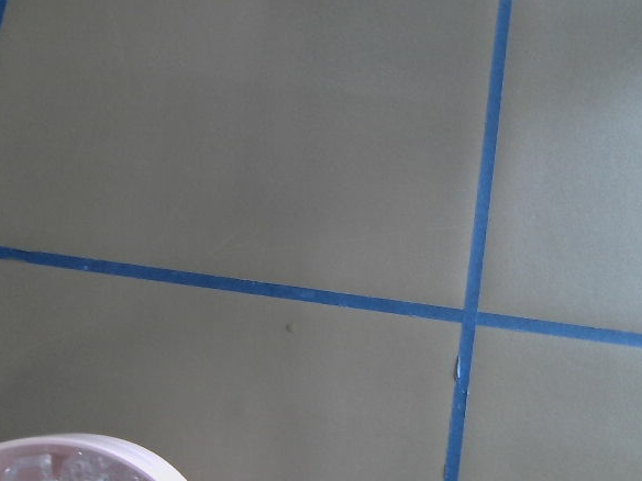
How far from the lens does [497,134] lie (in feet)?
1.268

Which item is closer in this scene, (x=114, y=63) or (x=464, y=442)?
(x=464, y=442)

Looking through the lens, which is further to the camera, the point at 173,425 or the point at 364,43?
the point at 364,43

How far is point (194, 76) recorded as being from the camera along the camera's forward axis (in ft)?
1.290

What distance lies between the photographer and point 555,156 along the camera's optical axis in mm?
385

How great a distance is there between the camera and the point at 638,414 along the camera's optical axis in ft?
1.206

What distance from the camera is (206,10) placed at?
1.307 feet

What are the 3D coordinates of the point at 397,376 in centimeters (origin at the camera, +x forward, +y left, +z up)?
(37.0, -5.5, -9.9)

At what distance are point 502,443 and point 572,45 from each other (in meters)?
0.305

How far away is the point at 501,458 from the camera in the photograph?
1.196 ft

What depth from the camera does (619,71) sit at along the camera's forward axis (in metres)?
0.390

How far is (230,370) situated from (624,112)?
1.169ft

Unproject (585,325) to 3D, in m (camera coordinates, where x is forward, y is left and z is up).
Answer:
(0.373, -0.194, -0.062)

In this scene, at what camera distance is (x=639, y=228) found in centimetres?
38.0

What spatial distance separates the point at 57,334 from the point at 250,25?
276 mm

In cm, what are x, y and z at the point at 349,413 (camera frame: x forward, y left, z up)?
(36.8, -2.0, -12.5)

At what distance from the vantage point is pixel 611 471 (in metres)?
0.364

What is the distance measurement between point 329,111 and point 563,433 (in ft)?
0.959

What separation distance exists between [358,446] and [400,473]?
1.38 inches

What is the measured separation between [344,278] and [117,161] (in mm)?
195
